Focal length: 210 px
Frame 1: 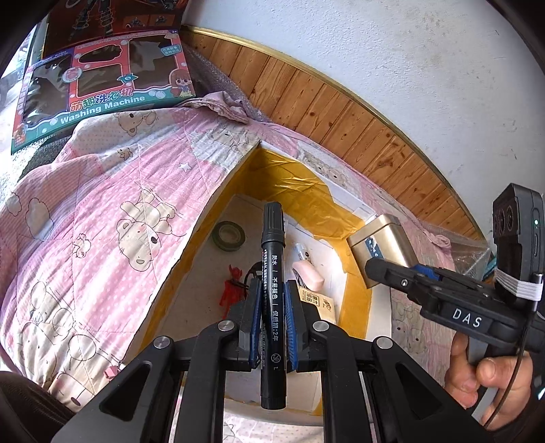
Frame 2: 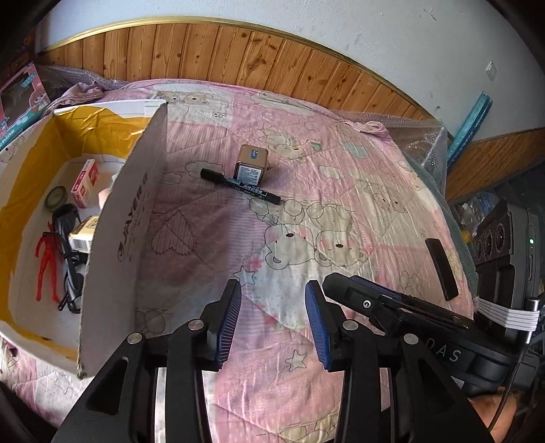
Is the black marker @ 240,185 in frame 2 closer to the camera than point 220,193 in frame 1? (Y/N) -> N
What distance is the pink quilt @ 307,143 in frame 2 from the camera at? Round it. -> ~47 cm
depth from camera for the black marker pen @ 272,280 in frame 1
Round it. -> ~12 cm
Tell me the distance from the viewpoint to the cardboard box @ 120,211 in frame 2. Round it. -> ~14 cm
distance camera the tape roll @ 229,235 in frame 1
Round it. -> ~31 cm
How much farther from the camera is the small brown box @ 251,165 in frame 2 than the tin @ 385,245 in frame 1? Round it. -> 15 cm
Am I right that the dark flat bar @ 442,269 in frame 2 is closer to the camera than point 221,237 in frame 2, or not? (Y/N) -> N
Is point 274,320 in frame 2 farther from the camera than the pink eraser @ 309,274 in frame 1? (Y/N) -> N
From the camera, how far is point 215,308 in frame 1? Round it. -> ~24 cm
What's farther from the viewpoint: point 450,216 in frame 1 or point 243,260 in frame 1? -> point 450,216 in frame 1
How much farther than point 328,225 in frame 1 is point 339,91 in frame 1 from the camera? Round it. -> ~13 cm
